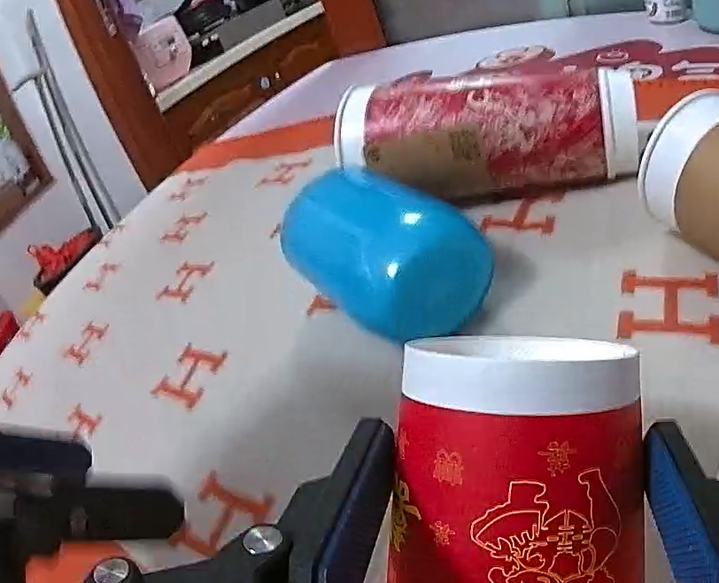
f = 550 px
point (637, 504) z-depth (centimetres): 9.5
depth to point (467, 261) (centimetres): 23.3
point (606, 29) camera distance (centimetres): 54.5
